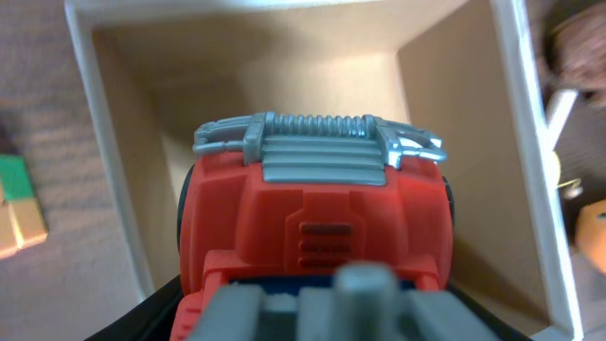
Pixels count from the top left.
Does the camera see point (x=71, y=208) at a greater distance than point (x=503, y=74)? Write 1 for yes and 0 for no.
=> 1
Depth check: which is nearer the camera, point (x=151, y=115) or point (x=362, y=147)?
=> Point (x=362, y=147)
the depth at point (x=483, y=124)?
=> 0.169 m
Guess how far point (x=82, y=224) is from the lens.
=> 0.186 m
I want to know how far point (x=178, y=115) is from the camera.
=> 0.199 m
